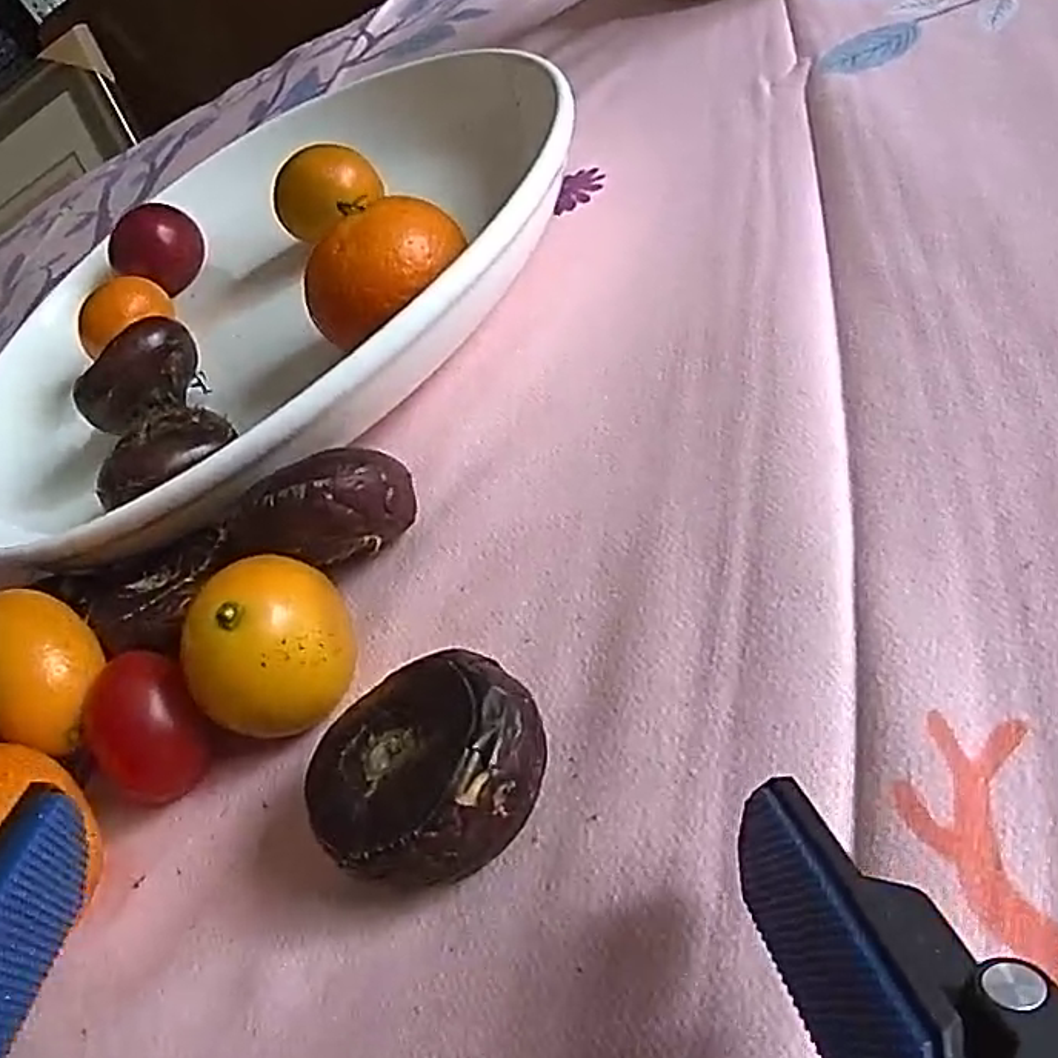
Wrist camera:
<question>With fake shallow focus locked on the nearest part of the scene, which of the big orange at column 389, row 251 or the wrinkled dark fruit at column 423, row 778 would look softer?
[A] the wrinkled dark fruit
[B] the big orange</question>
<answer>B</answer>
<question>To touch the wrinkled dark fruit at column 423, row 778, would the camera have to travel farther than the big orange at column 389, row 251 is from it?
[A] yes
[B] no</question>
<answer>B</answer>
